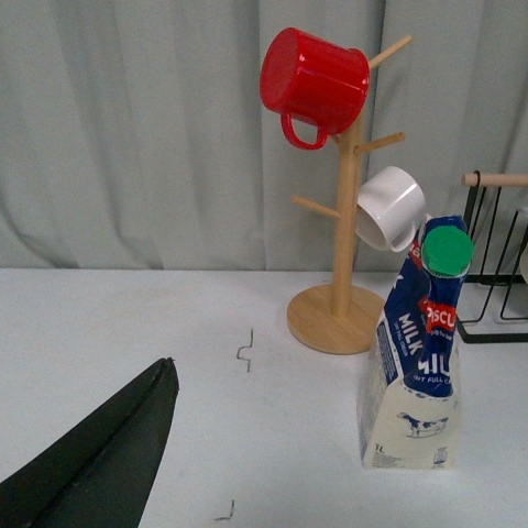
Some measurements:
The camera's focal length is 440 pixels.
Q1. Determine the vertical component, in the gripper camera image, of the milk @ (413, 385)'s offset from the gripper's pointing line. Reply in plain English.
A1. 5.6 in down.

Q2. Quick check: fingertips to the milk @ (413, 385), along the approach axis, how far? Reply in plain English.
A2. Something like 5.4 in.

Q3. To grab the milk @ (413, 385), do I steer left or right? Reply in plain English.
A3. Confirmed: right.

